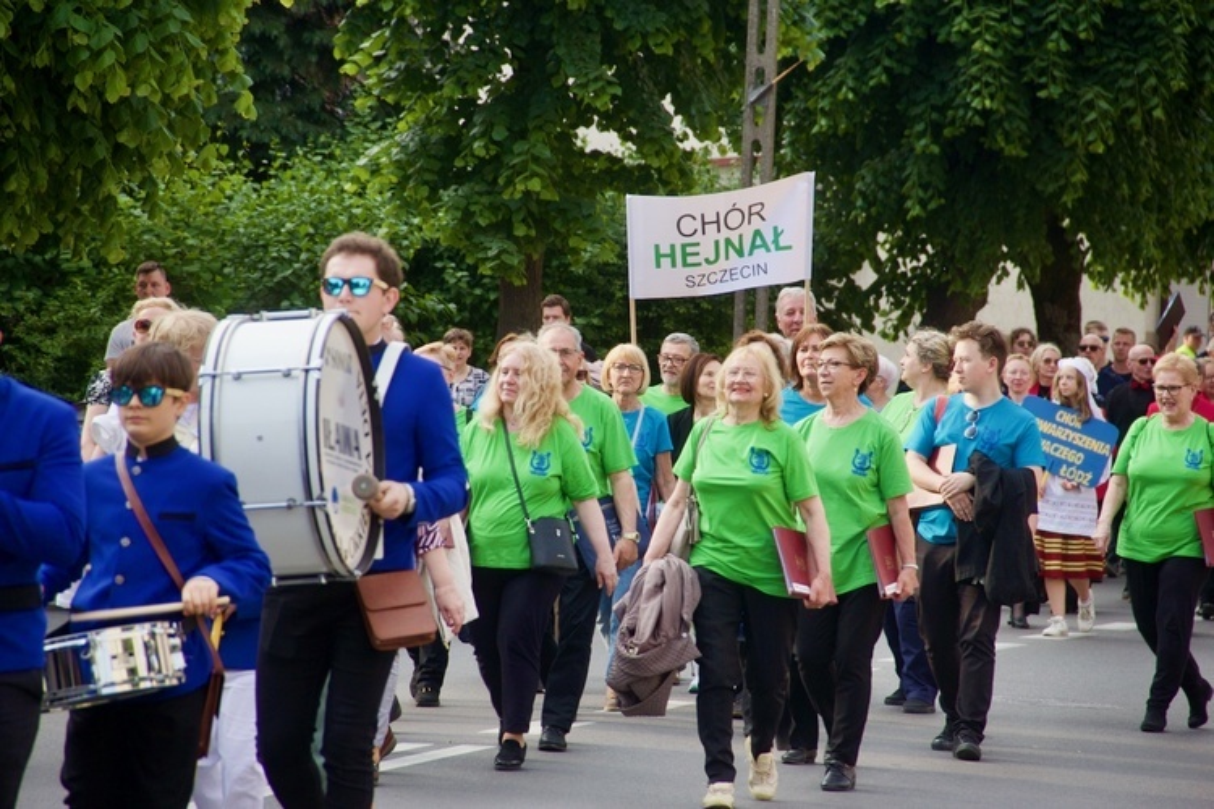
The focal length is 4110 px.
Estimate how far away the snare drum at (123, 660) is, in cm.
971.4
